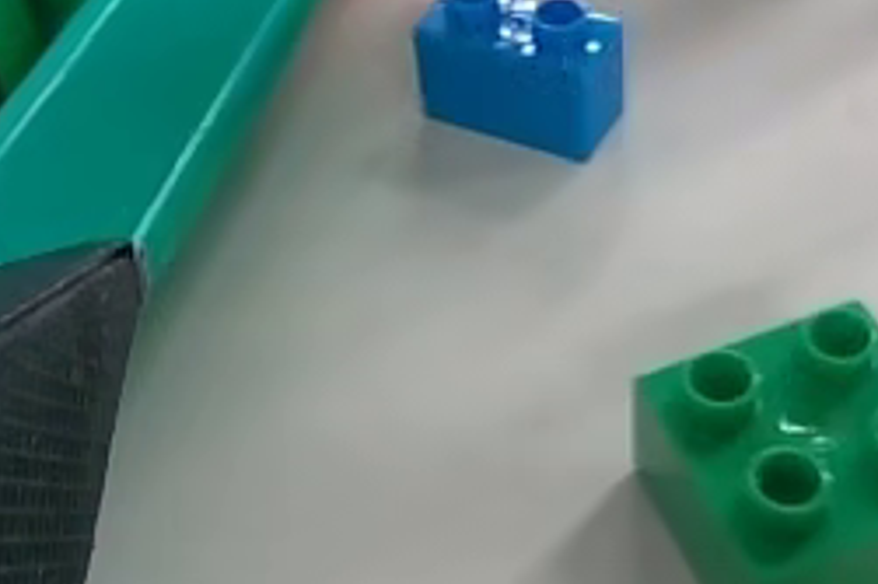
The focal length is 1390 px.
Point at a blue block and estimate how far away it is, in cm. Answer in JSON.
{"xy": [515, 68], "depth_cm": 23.2}
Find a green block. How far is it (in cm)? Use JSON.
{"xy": [816, 487], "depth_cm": 16.0}
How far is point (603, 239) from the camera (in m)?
0.225
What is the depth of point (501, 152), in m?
0.243
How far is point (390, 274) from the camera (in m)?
0.225
